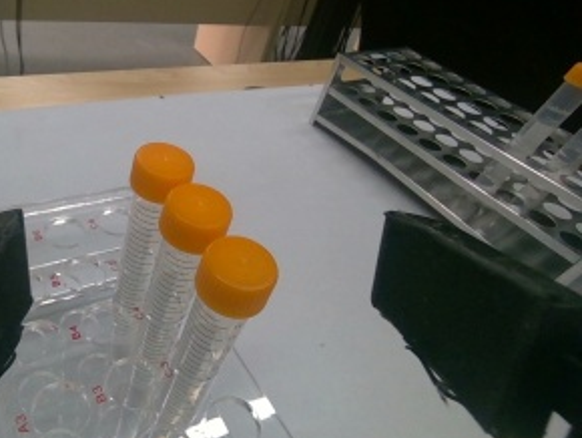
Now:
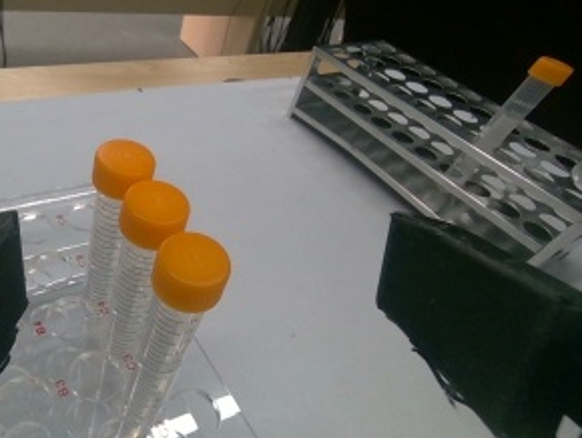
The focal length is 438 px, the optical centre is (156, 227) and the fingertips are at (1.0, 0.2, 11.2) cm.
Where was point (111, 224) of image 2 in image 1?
[148, 228]
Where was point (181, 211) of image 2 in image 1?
[224, 215]
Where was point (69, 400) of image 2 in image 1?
[104, 407]
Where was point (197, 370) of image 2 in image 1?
[235, 379]
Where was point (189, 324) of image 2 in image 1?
[233, 330]
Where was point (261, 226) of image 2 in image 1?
[288, 232]
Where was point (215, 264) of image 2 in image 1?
[263, 268]
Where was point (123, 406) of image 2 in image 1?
[155, 414]
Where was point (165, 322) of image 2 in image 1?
[208, 328]
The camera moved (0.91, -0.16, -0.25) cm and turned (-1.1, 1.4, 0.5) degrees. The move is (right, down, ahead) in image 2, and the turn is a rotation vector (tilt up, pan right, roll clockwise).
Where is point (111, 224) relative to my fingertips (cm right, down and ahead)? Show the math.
In image 1: (148, 228)
Lens distortion: small
Without the rotation = (148, 228) rotated by (1.1, -1.4, -0.5) degrees = (137, 220)
Disparity in x = 137 - 111 = 26 px
Pixels from centre = 137 - 156 = -19 px
Depth = (focal length × move right - pixels from centre × move ahead) / disparity = (438 × 0.91 - (-19) × (-0.25)) / 26 = (398.58 - 4.75) / 26 = 393.83 / 26 = 15.1 cm
Right of the camera = (x - centre x) × depth / focal length = (111 - 156) × 15.1 / 438 = -1.6 cm
Down from the camera = (y - centre y) × depth / focal length = (224 - 227) × 15.1 / 438 = -0.1 cm
From the fingertips = (right, down, depth) - fingertips = (-1.6, -0.1, 15.1) - (1.0, 0.2, 11.2) = (-2.6, -0.3, 3.9) cm
Would the fingertips close on that exact spot? no
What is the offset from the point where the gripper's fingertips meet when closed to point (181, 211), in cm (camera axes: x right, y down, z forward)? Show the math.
In image 1: (224, 215)
Lens distortion: small
Without the rotation = (224, 215) rotated by (1.1, -1.4, -0.5) degrees = (213, 206)
Disparity in x = 213 - 181 = 32 px
Pixels from centre = 213 - 156 = 57 px
Depth = (focal length × move right - pixels from centre × move ahead) / disparity = (438 × 0.91 - 57 × (-0.25)) / 32 = (398.58 - (-14.25)) / 32 = 412.83 / 32 = 12.9 cm
Right of the camera = (x - centre x) × depth / focal length = (181 - 156) × 12.9 / 438 = 0.7 cm
Down from the camera = (y - centre y) × depth / focal length = (211 - 227) × 12.9 / 438 = -0.5 cm
From the fingertips = (right, down, depth) - fingertips = (0.7, -0.5, 12.9) - (1.0, 0.2, 11.2) = (-0.3, -0.7, 1.7) cm
Would the fingertips close on that exact spot? no
